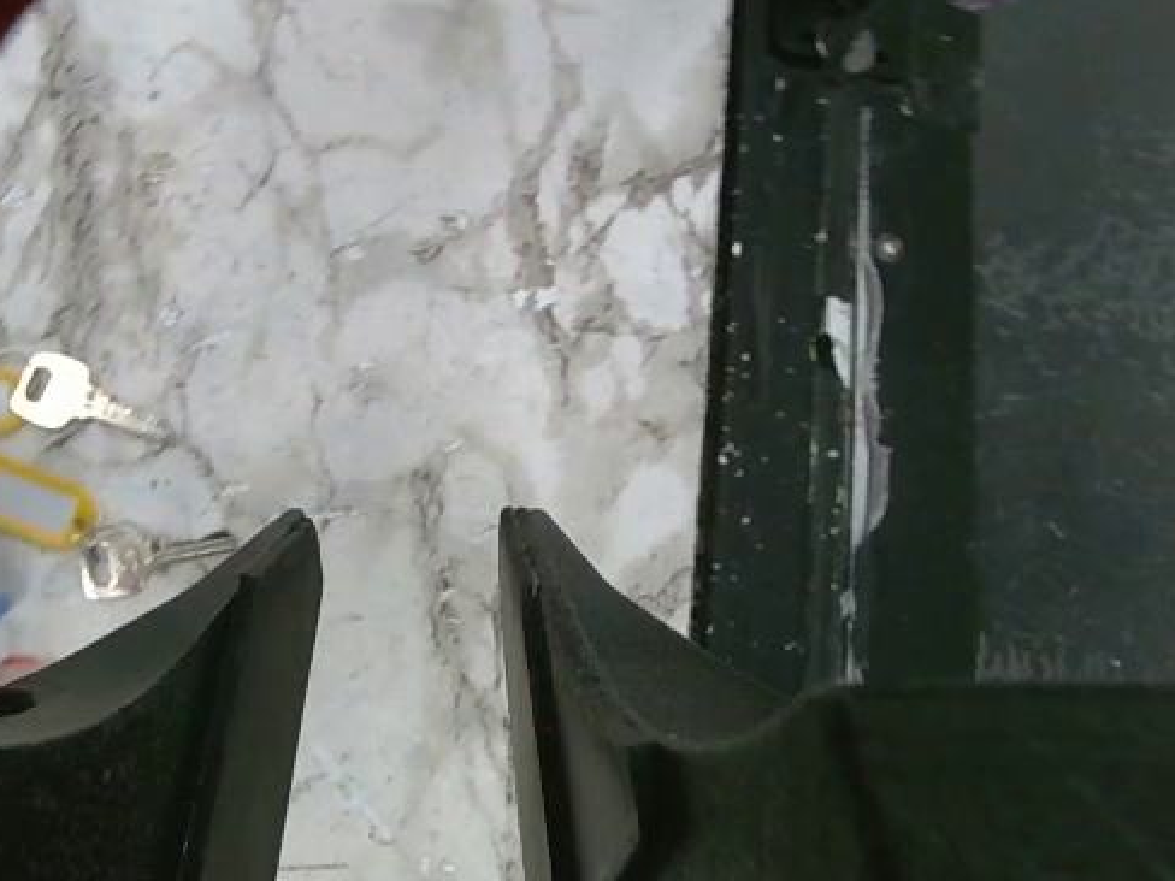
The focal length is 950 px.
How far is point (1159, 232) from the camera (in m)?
0.47
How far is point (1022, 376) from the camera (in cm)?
43.0
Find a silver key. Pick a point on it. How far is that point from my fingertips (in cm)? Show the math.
Where the fingertips would meet: at (408, 529), depth ≈ 14.9 cm
Silver key: at (51, 393), depth ≈ 32.5 cm
Ahead = object depth − fingertip depth = 32.5 − 14.9 = 17.6 cm
Right of the fingertips ≈ -13.2 cm
Down from the fingertips ≈ -2.5 cm
Distance = √(ahead² + right² + down²) = √(17.6² + (-13.2)² + (-2.5)²) = 22.1 cm
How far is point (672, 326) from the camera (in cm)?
39.2
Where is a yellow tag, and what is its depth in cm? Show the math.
Pixel: (3, 494)
Edges: (10, 532), (35, 469)
Apparent size = √((35 − 10)² + (532 − 469)²) = 68 px
Real size ≈ 2.2 cm
Distance from the camera = focal length × real size / apparent size = 950 × 2.2 / 68 = 30.7 cm
